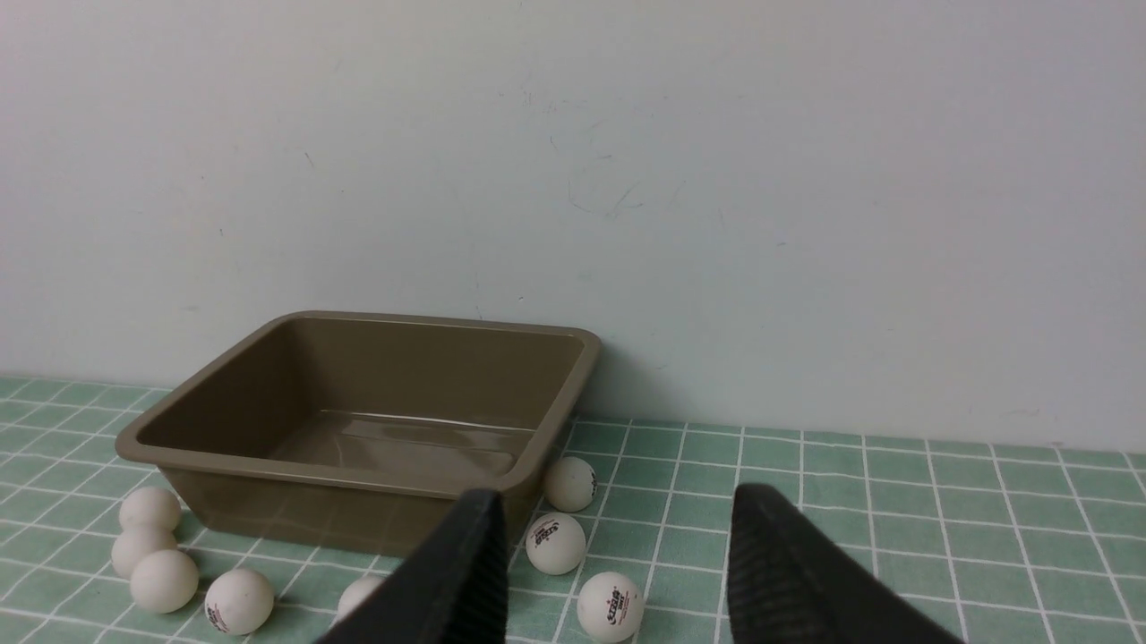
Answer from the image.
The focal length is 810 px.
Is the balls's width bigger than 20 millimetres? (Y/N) Y
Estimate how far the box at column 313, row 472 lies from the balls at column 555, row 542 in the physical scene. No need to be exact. Best guess: 163 millimetres.
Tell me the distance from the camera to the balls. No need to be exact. It's roughly 533 millimetres from the lens.
